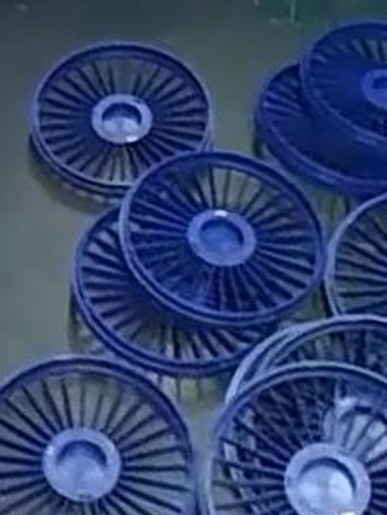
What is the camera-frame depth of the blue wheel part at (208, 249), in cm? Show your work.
Edges: (118, 239), (322, 239)
Actual size parallel to the image plane ≈ 8.9 cm
Size in pixels = 322 − 118 = 204 px
Focal length ≈ 1050 px
Depth = focal length × actual size / size in pixels = 1050 × 8.9 / 204 = 45.8 cm
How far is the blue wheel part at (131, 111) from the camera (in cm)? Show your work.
Edges: (30, 120), (209, 120)
Actual size parallel to the image plane ≈ 8.9 cm
Size in pixels = 209 − 30 = 179 px
Depth = focal length × actual size / size in pixels = 1050 × 8.9 / 179 = 52.2 cm
